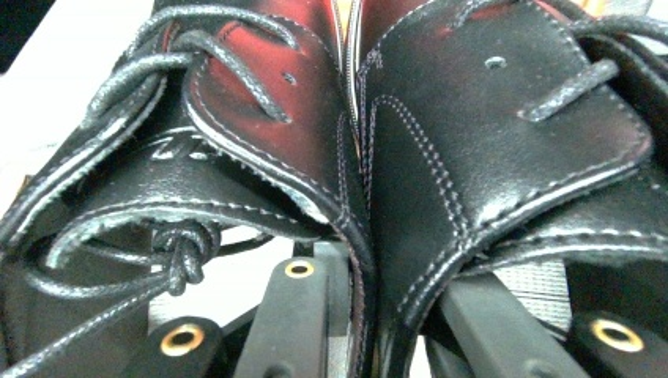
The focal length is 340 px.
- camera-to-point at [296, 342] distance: 0.05 m
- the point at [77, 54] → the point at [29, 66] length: 0.19 m
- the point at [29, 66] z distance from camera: 1.26 m
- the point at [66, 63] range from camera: 1.26 m
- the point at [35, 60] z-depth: 1.26 m
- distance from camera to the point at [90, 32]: 1.26 m
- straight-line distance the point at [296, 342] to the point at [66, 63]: 1.63 m
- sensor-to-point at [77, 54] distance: 1.26 m
